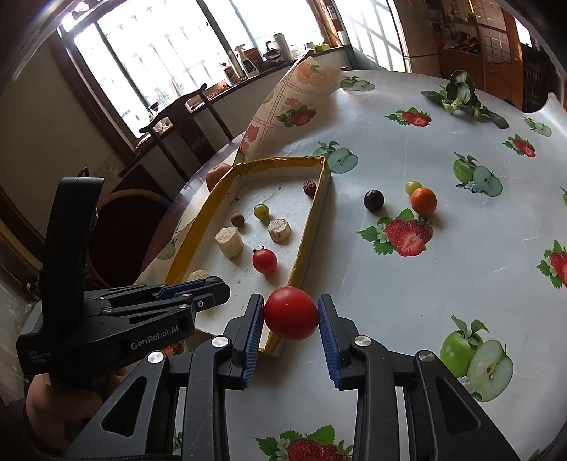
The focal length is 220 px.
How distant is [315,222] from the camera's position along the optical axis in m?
0.28

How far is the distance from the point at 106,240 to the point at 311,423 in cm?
154.9

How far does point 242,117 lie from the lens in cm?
121.5

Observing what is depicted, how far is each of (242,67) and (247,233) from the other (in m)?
1.35

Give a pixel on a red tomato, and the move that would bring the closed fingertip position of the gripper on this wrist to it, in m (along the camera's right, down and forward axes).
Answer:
[290, 311], offset (0.000, -0.001, -0.017)

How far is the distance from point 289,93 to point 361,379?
562mm

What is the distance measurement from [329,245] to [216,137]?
1.22m

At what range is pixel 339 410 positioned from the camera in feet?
0.50

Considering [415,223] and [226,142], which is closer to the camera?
[415,223]

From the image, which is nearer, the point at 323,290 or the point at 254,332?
the point at 254,332

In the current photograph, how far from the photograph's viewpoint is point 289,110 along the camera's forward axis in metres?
0.45

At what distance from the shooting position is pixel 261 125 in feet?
1.47

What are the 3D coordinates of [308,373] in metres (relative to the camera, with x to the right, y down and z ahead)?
(0.019, 0.126, 0.186)

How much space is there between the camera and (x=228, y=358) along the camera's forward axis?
0.07m

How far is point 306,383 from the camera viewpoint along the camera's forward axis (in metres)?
0.18

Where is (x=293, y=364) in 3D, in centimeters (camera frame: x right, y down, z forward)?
(0.5, 12.1, 19.7)

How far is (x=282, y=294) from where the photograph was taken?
0.12 meters

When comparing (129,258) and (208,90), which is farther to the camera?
(129,258)
